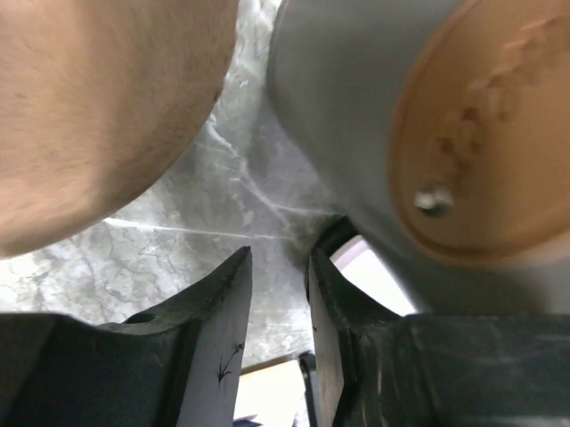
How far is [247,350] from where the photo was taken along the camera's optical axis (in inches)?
10.27

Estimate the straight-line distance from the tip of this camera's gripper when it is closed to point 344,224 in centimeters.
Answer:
5.9

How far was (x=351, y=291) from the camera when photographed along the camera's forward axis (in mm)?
95

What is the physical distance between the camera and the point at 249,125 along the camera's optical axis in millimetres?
135

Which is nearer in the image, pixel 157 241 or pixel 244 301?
pixel 244 301

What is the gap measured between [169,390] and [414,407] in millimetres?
44

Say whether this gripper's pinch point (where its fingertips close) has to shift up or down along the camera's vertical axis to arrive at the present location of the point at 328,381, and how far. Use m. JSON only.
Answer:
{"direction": "down", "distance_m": 0.019}

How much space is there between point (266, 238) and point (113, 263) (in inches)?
2.86

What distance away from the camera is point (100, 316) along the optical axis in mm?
176

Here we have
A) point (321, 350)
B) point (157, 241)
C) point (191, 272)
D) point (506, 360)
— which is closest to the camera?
point (506, 360)

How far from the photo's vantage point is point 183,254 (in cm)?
16.8

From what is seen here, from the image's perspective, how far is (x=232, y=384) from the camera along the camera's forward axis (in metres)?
0.109

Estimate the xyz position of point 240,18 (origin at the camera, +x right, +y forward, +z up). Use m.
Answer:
(-0.016, 0.108, 0.060)

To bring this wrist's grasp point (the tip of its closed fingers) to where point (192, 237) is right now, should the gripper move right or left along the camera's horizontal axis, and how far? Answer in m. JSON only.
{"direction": "left", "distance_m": 0.041}

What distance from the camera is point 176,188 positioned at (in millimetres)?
142

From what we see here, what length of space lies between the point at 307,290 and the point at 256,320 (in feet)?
0.135

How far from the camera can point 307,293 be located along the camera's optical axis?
0.232m

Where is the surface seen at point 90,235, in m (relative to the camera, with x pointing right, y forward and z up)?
(-0.082, 0.141, -0.010)

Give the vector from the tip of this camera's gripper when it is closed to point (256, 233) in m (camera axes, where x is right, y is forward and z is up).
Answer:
(-0.013, 0.028, 0.007)

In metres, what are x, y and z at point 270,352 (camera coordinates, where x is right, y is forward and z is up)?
(-0.017, 0.278, -0.112)

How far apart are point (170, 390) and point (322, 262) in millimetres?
70

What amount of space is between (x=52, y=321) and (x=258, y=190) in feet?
0.416

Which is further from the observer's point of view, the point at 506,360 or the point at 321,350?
the point at 321,350

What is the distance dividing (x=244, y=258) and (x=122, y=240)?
5.8cm

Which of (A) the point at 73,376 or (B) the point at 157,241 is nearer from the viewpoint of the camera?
(A) the point at 73,376

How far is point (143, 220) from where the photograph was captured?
0.480 ft

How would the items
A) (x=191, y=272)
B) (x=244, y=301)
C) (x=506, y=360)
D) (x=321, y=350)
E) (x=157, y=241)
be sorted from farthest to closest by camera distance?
(x=191, y=272)
(x=157, y=241)
(x=244, y=301)
(x=321, y=350)
(x=506, y=360)
